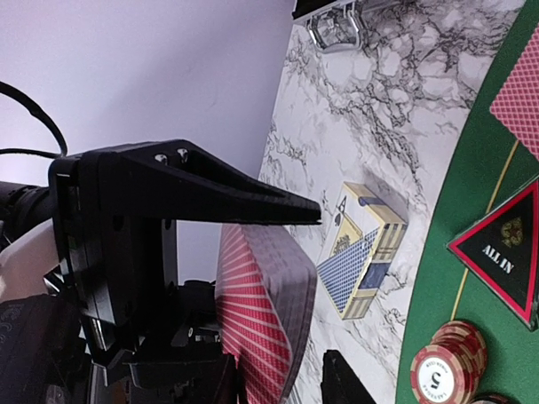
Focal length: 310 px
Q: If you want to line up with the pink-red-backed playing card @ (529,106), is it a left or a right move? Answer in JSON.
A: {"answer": "right"}
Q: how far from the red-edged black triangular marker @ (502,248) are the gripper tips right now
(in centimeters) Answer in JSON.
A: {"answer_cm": 10.9}
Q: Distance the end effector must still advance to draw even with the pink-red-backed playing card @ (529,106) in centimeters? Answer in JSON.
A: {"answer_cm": 5.4}
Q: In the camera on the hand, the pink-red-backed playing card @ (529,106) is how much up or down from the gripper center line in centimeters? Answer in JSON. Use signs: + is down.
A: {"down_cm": -8.6}
